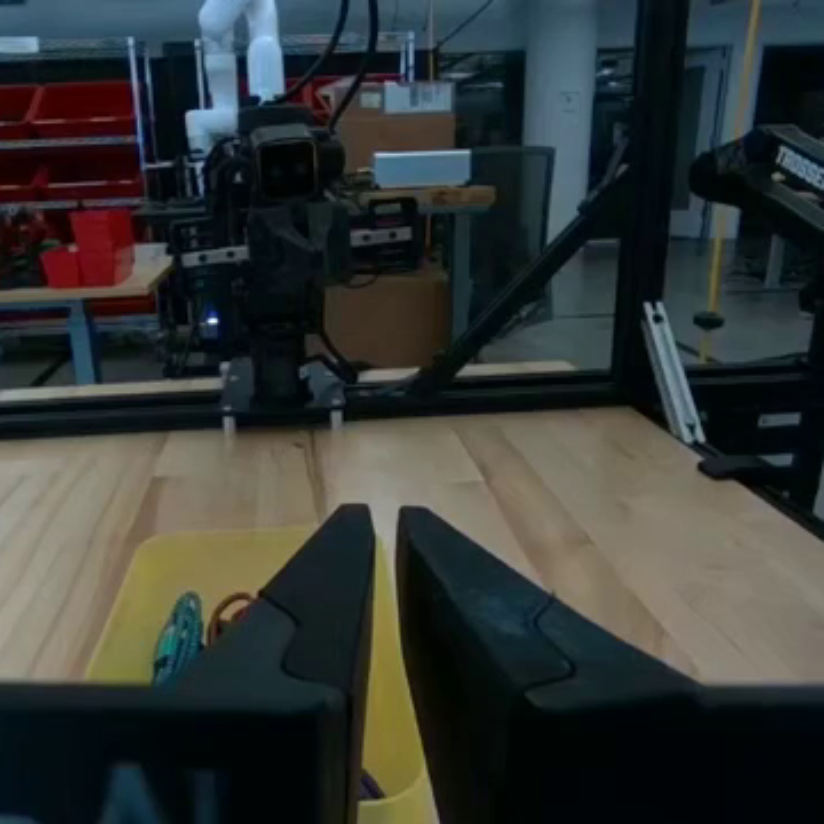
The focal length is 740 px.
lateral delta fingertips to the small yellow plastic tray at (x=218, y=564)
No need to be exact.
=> It's 7 centimetres left.
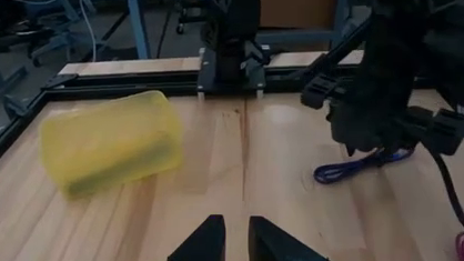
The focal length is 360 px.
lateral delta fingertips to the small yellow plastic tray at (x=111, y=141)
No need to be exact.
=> It's 15 centimetres left.
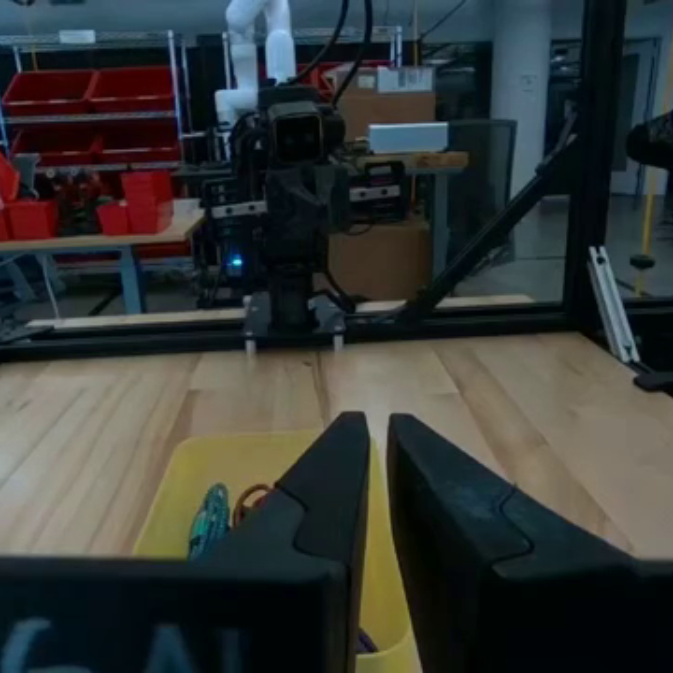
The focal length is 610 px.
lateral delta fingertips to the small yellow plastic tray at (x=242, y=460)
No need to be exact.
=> It's 7 centimetres left.
